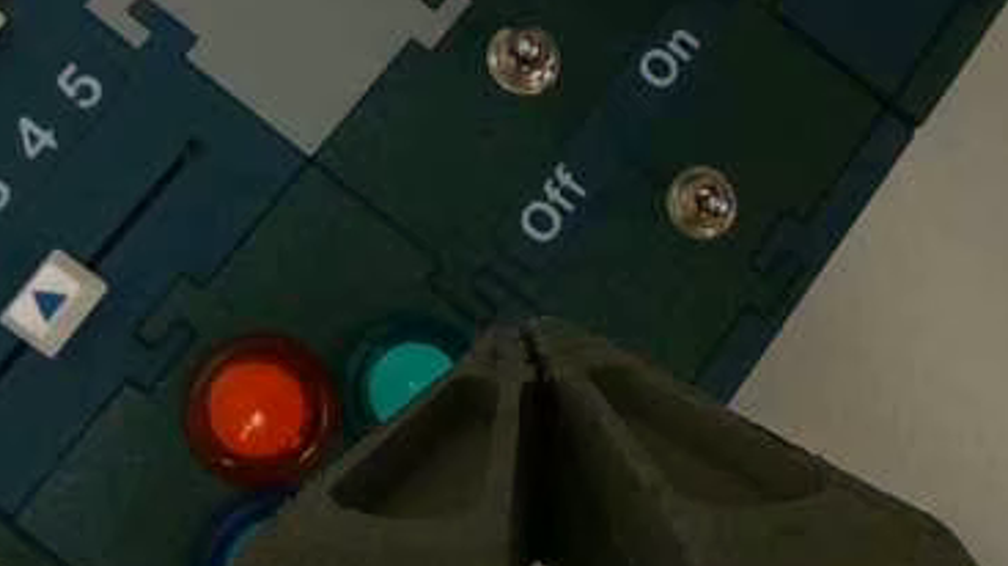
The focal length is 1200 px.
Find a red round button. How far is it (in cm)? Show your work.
Position in the image: (262, 383)
Endpoints: (260, 336), (260, 484)
Span in pixels = 484 - 336 = 148 px
True span ≈ 3.1 cm
Depth = focal length · true span / span in pixels = 1200 · 3.1 / 148 = 25.1 cm
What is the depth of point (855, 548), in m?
0.08
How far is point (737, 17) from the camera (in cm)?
28.8
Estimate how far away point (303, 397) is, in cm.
25.3
